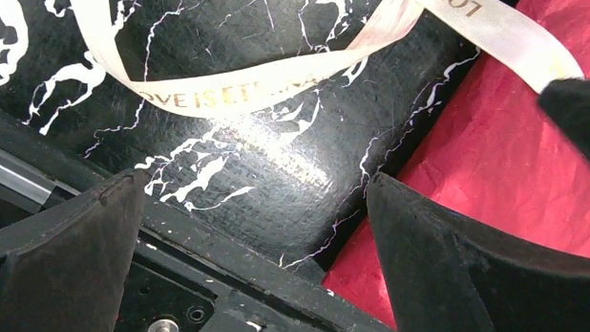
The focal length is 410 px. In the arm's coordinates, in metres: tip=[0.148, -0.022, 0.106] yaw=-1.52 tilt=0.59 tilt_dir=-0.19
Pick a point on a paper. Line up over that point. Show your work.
Paper: at (531, 138)
Going straight down, the gripper lands at: (229, 114)
Error right in the picture ≈ 0.166 m
Error up in the picture ≈ -0.009 m
Picture right, in the arm's axes = (cos(yaw), sin(yaw)) = (cos(-1.52), sin(-1.52)) = (0.051, -0.999)
Picture up, in the arm's axes = (-sin(yaw), cos(yaw)) = (0.999, 0.051)
Move = error right * picture right + error up * picture up = 0.166 * (0.051, -0.999) + (-0.009) * (0.999, 0.051) = (-0.001, -0.166) m
New position = tip + move = (0.148, -0.022) + (-0.001, -0.166) = (0.147, -0.188) m
Distance to move = sqrt((-0.001)^2 + (-0.166)^2) = 0.166 m
Already lined up (within 0.02 m)? 0.166 >= 0.02, so no
